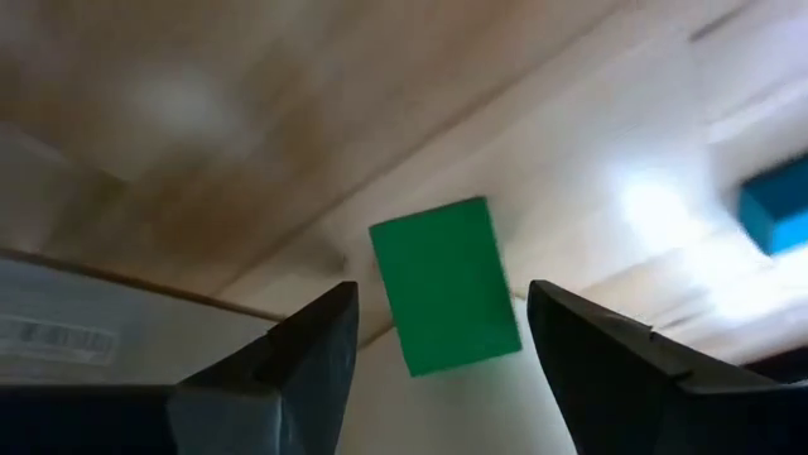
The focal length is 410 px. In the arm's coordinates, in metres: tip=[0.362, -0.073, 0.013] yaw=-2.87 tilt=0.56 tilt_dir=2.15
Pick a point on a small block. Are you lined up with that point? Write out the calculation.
Small block: at (445, 285)
Where the gripper would land: (448, 298)
Gap right in the picture ≈ -0.002 m
Gap up in the picture ≈ 0.009 m
Picture right, in the arm's axes = (cos(yaw), sin(yaw)) = (cos(-2.87), sin(-2.87)) = (-0.963, -0.268)
Picture up, in the arm's axes = (-sin(yaw), cos(yaw)) = (0.268, -0.963)
Move = gap right * picture right + gap up * picture up = -0.002 * (-0.963, -0.268) + 0.009 * (0.268, -0.963) = (0.004, -0.008) m
Target = tip + move = (0.362, -0.073) + (0.004, -0.008) = (0.366, -0.081) m
Length of the move = sqrt(0.004^2 + (-0.008)^2) = 0.009 m
Lined up (within 0.02 m)? 0.009 < 0.02, so yes
